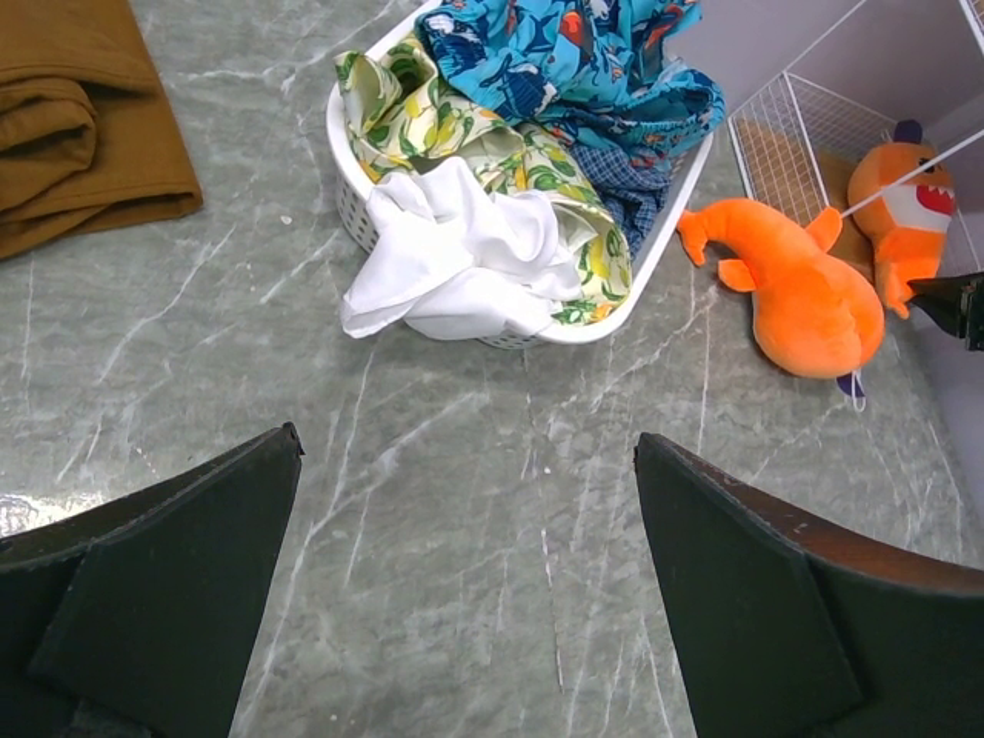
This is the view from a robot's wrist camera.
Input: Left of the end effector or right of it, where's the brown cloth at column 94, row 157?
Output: left
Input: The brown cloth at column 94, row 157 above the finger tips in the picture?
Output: yes
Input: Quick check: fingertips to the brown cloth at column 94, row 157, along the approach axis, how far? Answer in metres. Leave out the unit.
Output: 0.225
